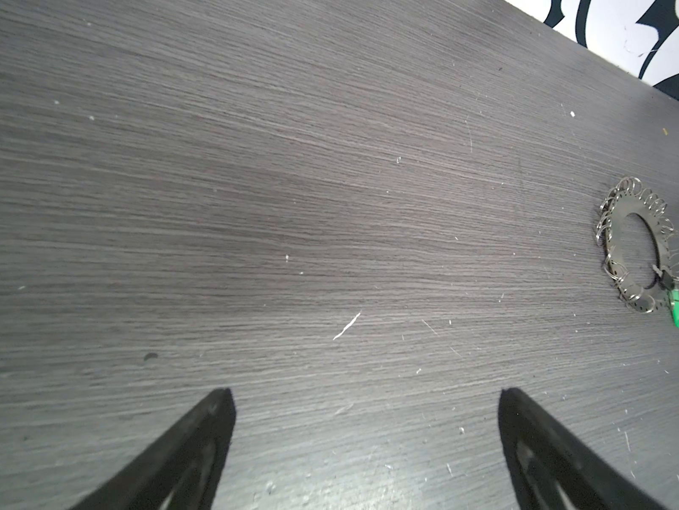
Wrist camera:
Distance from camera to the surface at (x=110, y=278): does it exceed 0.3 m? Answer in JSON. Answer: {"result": false}
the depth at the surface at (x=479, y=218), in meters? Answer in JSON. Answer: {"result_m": 0.237}
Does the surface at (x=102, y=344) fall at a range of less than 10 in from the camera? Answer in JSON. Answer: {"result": true}
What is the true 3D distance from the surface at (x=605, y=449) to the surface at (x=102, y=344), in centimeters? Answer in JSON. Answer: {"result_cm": 39.3}
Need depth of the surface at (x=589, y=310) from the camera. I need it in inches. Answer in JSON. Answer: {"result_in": 10.6}
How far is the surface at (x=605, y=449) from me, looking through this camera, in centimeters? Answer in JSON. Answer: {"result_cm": 24.8}
